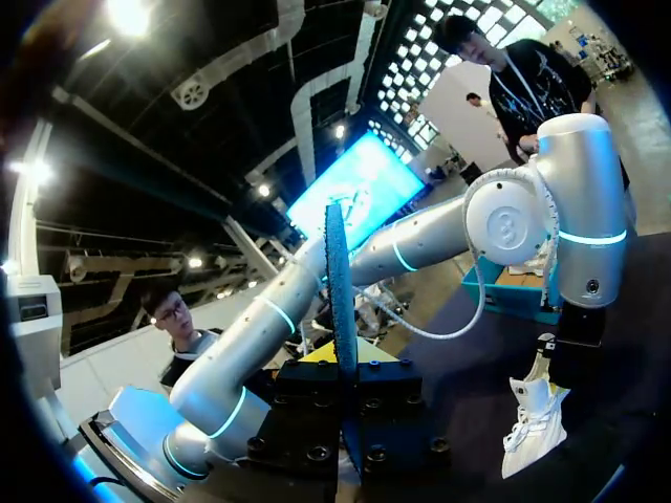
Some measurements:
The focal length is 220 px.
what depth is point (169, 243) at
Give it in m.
roughly 4.71 m

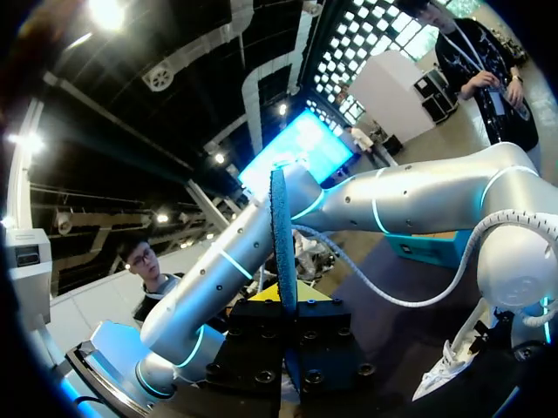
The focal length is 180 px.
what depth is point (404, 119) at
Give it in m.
roughly 4.42 m

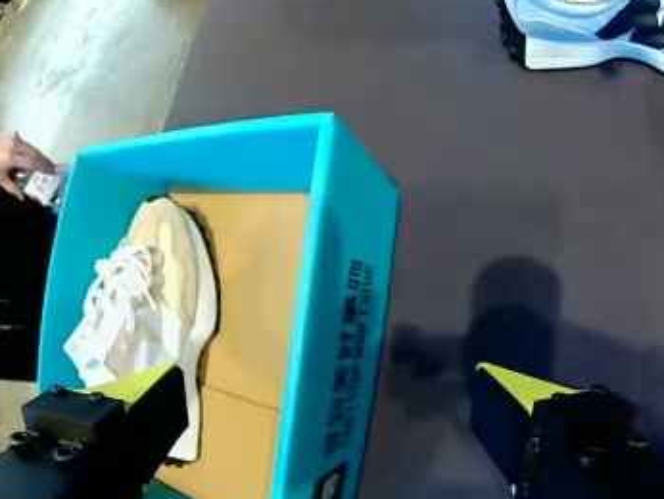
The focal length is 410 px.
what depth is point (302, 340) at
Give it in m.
roughly 0.22 m

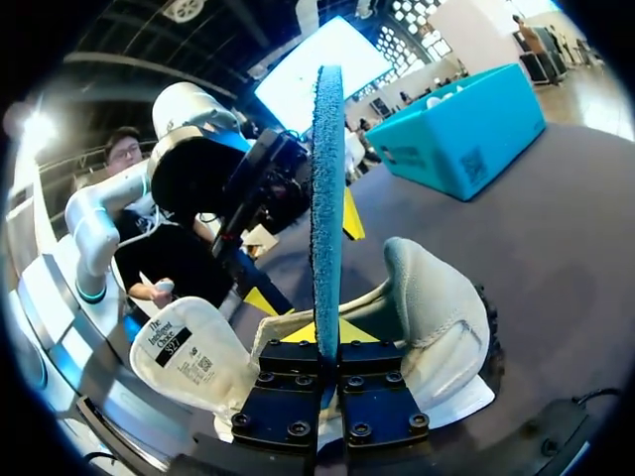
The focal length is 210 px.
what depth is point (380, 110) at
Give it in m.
roughly 5.08 m

